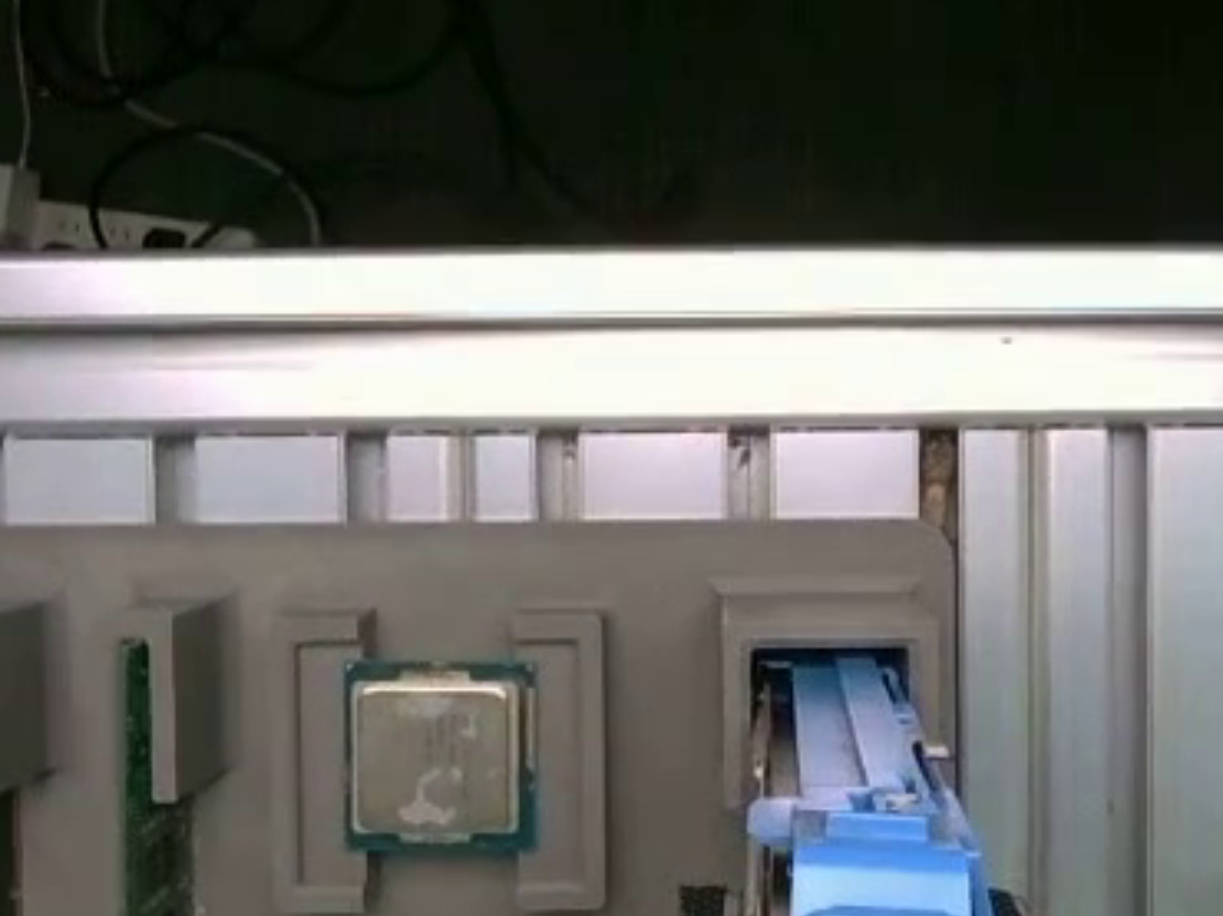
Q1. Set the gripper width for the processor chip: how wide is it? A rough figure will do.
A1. The processor chip: about 35 mm.

